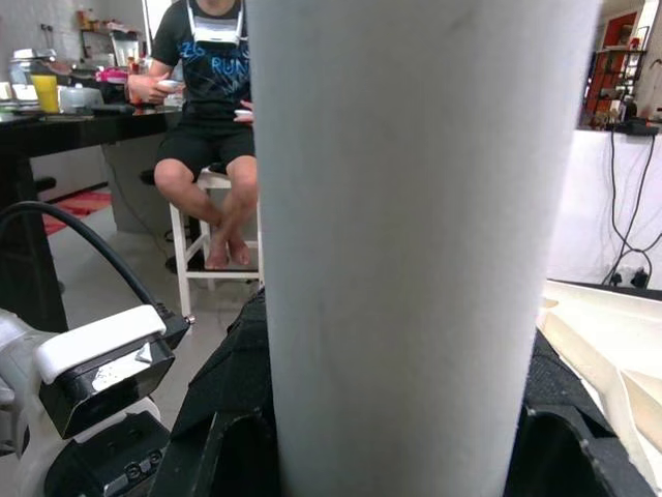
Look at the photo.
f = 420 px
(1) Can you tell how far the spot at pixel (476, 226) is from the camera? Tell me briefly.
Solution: The depth of the spot at pixel (476, 226) is 0.049 m.
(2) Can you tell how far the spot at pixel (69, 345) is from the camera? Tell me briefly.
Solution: The depth of the spot at pixel (69, 345) is 0.138 m.
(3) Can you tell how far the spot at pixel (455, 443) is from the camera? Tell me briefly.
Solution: The depth of the spot at pixel (455, 443) is 0.055 m.
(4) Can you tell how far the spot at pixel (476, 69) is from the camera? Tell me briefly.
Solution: The depth of the spot at pixel (476, 69) is 0.043 m.
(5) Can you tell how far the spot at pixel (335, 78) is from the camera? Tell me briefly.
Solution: The depth of the spot at pixel (335, 78) is 0.045 m.
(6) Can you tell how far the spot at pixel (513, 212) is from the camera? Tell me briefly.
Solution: The depth of the spot at pixel (513, 212) is 0.049 m.
